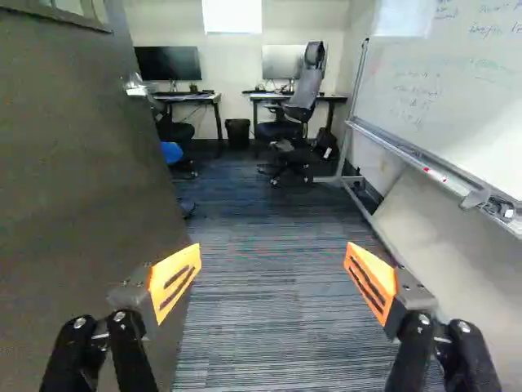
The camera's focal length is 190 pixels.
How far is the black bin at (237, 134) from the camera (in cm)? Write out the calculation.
True size ≈ 30.8 cm
Opposite edges: (227, 134), (248, 134)
Apparent size = 248 − 227 = 21 px
Distance from the camera = focal length × true size ÷ apparent size = 190 × 30.8 ÷ 21 = 278.7 cm
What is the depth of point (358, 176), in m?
2.075
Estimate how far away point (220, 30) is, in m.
2.443
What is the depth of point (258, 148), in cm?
308.6
